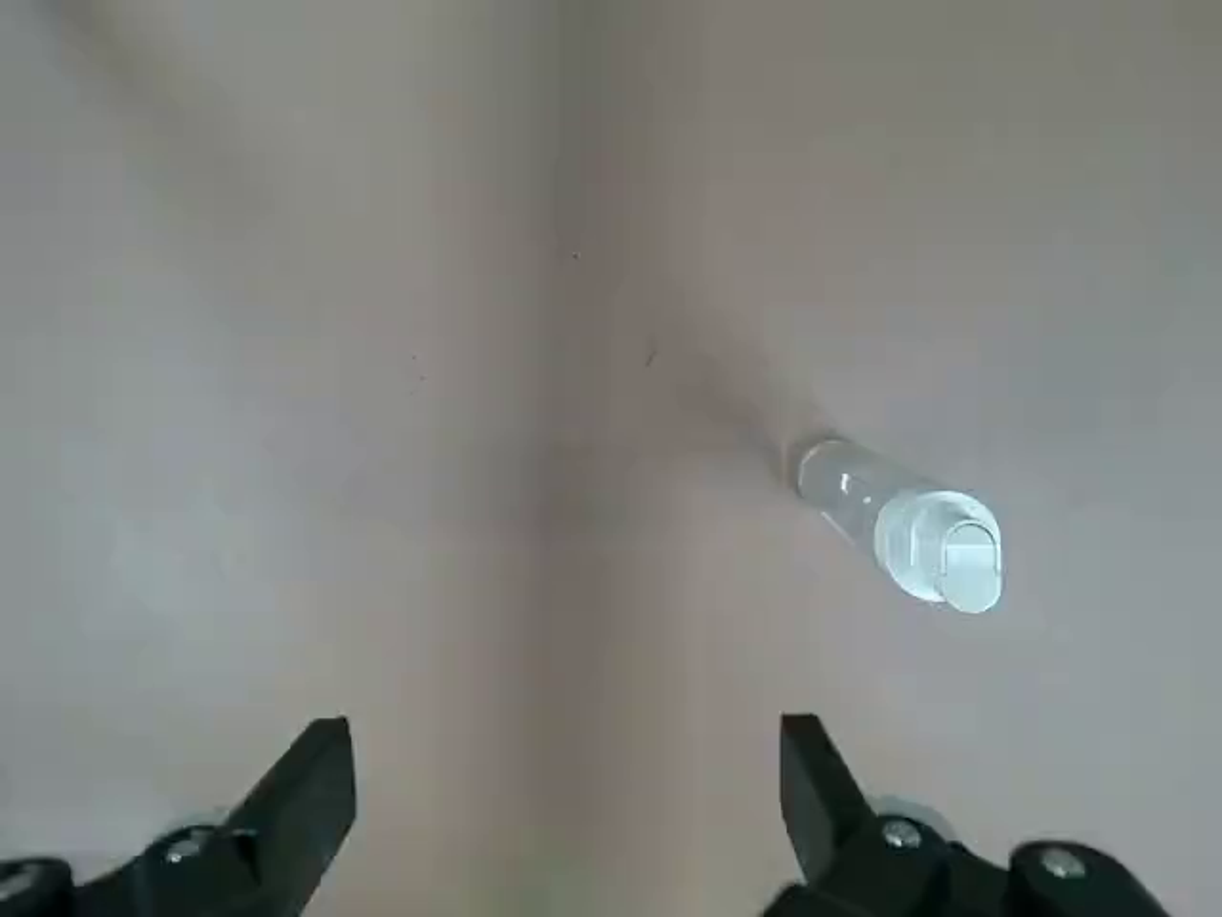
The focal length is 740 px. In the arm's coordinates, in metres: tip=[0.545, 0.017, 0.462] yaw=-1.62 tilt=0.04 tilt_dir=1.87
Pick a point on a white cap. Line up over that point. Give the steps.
White cap: at (936, 535)
Spot straight below the gripper: (628, 455)
Gap right in the picture: about 0.160 m
Gap up in the picture: about -0.011 m
Picture right, in the arm's axes = (cos(yaw), sin(yaw)) = (cos(-1.62), sin(-1.62)) = (-0.049, -0.999)
Picture up, in the arm's axes = (-sin(yaw), cos(yaw)) = (0.999, -0.049)
Move = gap right * picture right + gap up * picture up = 0.160 * (-0.049, -0.999) + (-0.011) * (0.999, -0.049) = (-0.019, -0.159) m
New position = tip + move = (0.545, 0.017) + (-0.019, -0.159) = (0.526, -0.142) m
Distance to move = sqrt((-0.019)^2 + (-0.159)^2) = 0.160 m
Lined up before the move (within 0.02 m)? 0.160 >= 0.02, so no
